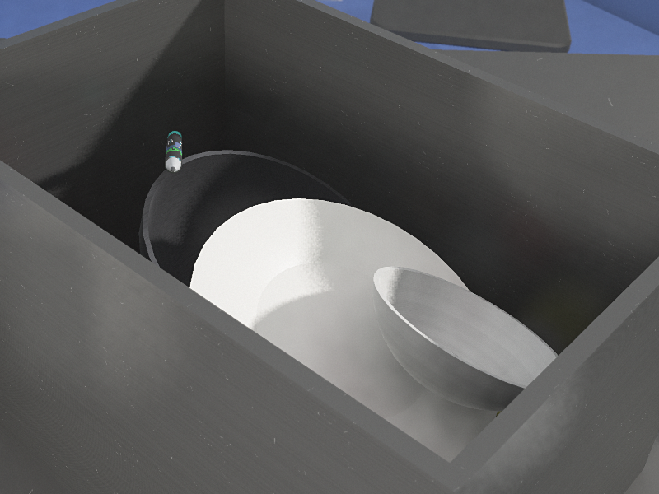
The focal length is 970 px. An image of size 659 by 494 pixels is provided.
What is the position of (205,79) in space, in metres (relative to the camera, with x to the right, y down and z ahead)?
(-0.089, -0.120, 0.697)

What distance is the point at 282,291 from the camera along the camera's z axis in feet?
1.731

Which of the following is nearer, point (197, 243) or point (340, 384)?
point (340, 384)

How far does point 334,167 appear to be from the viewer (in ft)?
2.217

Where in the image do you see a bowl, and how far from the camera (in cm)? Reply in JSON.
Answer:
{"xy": [460, 335], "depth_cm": 54.5}

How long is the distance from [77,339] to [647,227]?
306 mm

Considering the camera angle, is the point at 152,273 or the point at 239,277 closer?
the point at 152,273

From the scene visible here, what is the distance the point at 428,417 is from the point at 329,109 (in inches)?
9.46

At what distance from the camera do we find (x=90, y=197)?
66.1cm

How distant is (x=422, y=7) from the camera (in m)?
2.178

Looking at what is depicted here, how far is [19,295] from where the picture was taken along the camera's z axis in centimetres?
49.9

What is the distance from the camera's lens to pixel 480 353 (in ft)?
1.770

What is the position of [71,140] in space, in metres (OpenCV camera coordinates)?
(-0.166, -0.069, 0.625)

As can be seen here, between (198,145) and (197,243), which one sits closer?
(197,243)

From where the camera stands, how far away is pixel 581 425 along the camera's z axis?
1.396ft

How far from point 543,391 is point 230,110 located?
0.423 metres

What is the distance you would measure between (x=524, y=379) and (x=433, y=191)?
0.503 ft

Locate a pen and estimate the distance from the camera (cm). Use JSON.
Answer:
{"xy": [174, 152], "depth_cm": 53.6}

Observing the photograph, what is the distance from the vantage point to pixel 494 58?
1064 millimetres
